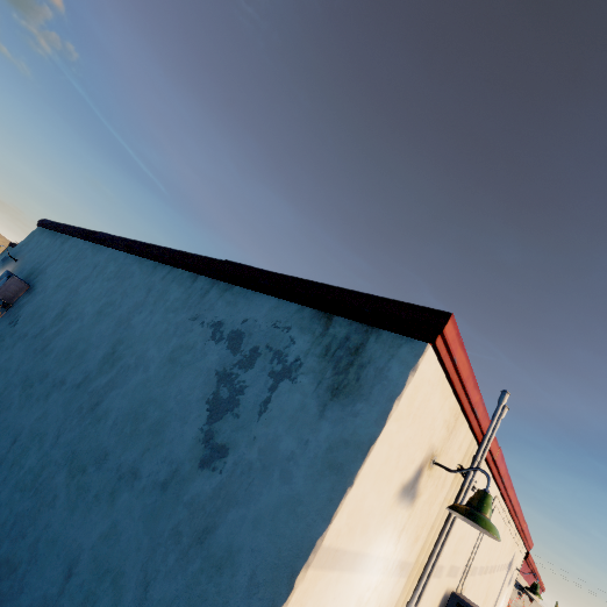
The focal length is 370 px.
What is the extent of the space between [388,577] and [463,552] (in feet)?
7.88

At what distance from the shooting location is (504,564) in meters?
7.45

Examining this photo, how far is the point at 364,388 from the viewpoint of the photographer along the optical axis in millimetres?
2816

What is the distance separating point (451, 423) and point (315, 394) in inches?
57.7

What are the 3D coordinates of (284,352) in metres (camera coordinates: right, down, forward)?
(-0.17, 0.48, 3.49)

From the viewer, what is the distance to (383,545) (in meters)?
2.94

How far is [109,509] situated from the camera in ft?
11.0

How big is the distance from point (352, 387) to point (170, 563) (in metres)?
1.86

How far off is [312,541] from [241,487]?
2.43ft

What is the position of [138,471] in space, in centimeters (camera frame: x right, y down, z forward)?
(-151, 156, 347)

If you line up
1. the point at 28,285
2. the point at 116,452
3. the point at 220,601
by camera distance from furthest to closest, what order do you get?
the point at 28,285 > the point at 116,452 > the point at 220,601

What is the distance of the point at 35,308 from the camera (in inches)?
301

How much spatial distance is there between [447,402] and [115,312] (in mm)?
4890

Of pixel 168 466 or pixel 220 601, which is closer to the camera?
pixel 220 601

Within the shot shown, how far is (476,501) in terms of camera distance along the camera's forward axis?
2.88 meters

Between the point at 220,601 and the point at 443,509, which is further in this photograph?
the point at 443,509

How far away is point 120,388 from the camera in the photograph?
4.46 metres

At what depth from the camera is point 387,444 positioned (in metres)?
2.63

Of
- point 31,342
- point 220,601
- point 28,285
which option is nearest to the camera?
point 220,601

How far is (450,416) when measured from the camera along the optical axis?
3397 millimetres

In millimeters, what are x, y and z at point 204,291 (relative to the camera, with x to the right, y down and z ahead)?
(-1265, -135, 4911)

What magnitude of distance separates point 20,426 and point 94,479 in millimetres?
2152

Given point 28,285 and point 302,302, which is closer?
point 302,302
